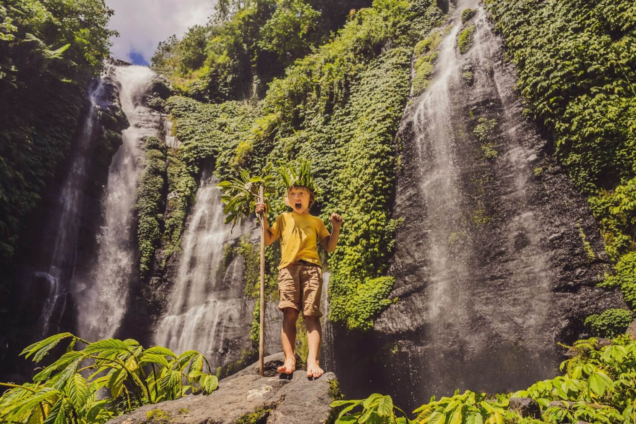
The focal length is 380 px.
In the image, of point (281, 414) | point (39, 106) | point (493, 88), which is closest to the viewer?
point (281, 414)

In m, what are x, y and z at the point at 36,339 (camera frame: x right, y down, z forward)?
(-7.01, 3.17, 9.36)

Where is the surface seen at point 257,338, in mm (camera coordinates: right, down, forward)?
(-1492, 3118, 9242)

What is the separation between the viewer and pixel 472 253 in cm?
739

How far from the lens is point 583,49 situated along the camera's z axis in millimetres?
7438

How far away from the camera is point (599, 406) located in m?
2.89

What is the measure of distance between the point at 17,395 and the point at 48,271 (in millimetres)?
10334

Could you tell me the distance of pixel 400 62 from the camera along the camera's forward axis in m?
11.0

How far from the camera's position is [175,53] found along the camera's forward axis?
20.3 meters

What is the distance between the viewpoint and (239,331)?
377 inches

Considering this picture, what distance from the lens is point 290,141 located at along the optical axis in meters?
11.3

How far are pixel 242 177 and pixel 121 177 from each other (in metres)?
10.6

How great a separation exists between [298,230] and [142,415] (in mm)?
2049

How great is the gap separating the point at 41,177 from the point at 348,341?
9.92 meters

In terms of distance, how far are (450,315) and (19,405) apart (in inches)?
265

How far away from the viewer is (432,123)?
29.8 feet

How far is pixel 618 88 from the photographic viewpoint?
681 cm

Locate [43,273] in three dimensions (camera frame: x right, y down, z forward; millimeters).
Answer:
(-7439, 1676, 10195)

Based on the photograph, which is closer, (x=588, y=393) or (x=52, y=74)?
(x=588, y=393)

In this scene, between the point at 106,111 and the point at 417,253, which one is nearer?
the point at 417,253

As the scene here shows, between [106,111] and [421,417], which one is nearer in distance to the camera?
[421,417]

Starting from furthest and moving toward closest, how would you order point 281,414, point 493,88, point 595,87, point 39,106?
point 39,106
point 493,88
point 595,87
point 281,414

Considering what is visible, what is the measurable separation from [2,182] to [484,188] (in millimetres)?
11688
